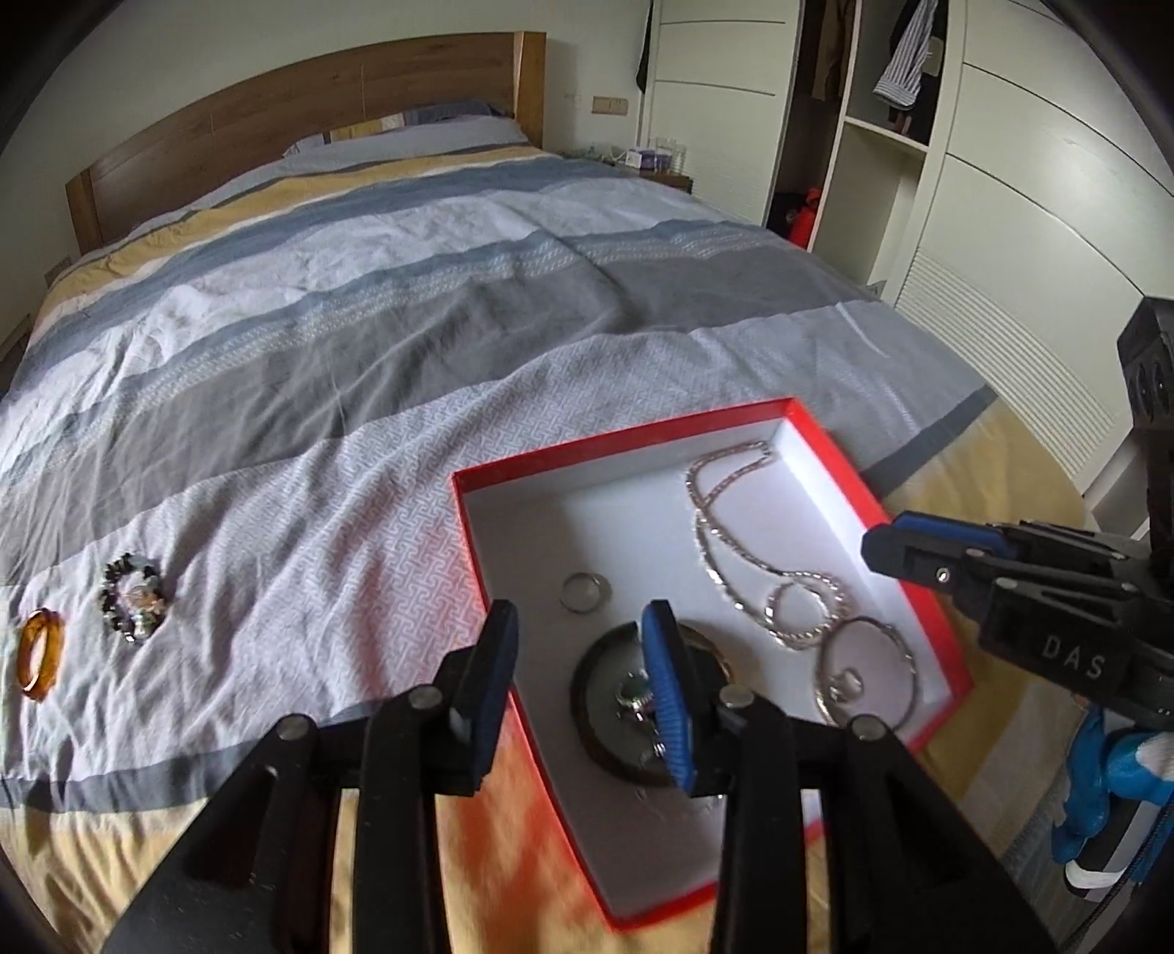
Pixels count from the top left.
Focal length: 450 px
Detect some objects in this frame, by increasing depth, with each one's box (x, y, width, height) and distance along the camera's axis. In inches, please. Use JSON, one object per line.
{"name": "silver ring", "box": [615, 670, 40, 51], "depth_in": 6.9}
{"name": "silver ring", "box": [814, 615, 106, 117], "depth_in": 7.3}
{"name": "silver ring", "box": [559, 572, 49, 43], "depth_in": 8.2}
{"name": "red and white box", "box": [453, 398, 518, 531], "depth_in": 8.9}

